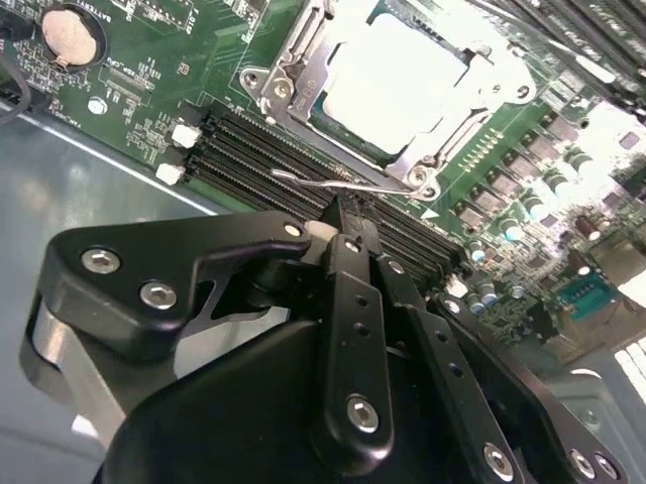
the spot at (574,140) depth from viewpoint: 170 mm
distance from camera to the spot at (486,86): 154 mm
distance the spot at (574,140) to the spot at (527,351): 128 mm
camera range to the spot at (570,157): 174 mm
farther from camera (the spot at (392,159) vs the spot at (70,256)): The spot at (392,159)
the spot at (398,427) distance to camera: 71 mm
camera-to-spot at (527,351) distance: 235 mm
